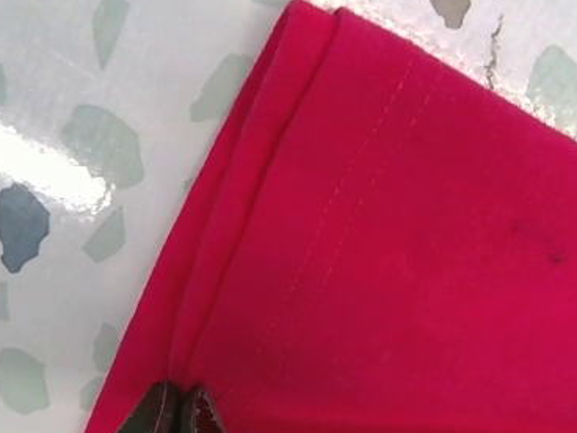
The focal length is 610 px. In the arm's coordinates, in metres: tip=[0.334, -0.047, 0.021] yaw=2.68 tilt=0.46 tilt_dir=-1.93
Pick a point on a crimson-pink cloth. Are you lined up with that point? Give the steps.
Crimson-pink cloth: pixel (435, 311)
Going straight down, the gripper lands at: (182, 381)
Gap right in the picture ≈ 0.060 m
Gap up in the picture ≈ 0.022 m
Picture right, in the arm's axes = (cos(yaw), sin(yaw)) = (cos(2.68), sin(2.68)) = (-0.895, 0.445)
Picture up, in the arm's axes = (-sin(yaw), cos(yaw)) = (-0.445, -0.895)
Move = gap right × picture right + gap up × picture up = 0.060 × (-0.895, 0.445) + 0.022 × (-0.445, -0.895) = (-0.063, 0.007) m
Goal = tip + move = (0.334, -0.047) + (-0.063, 0.007) = (0.271, -0.040) m
Distance to move = √((-0.063)² + 0.007²) = 0.063 m
Lined up (within 0.02 m)? 0.063 ≥ 0.02, so no
